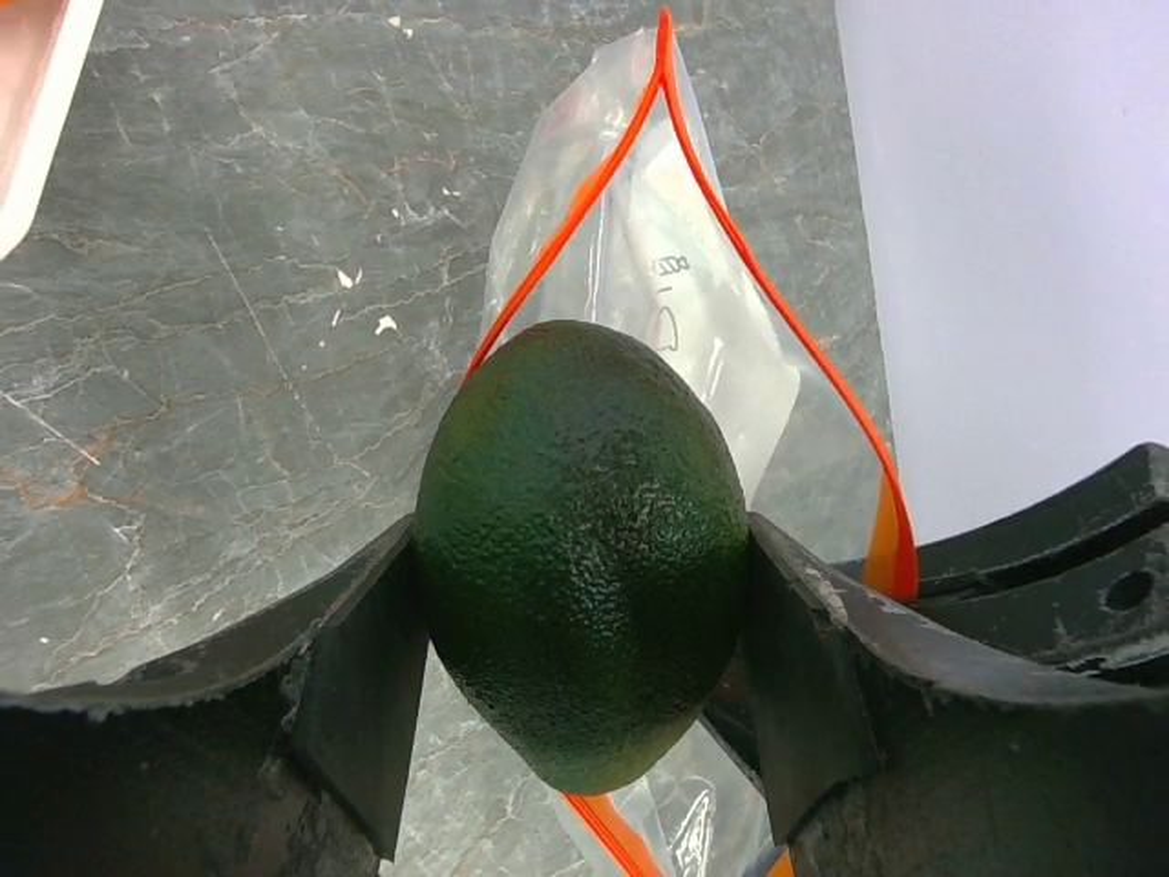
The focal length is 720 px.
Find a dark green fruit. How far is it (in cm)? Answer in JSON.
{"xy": [581, 512], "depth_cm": 10.4}
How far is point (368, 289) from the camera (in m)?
0.307
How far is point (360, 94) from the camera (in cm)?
31.1
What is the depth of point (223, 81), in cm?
27.2
